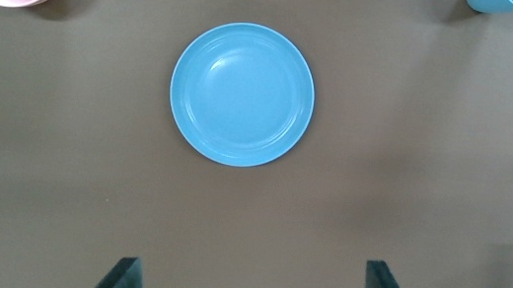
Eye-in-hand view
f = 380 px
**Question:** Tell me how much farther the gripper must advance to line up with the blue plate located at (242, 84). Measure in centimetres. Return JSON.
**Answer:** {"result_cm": 39.3}

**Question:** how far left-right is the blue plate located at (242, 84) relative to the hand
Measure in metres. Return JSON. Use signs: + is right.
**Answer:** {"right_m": -0.043}

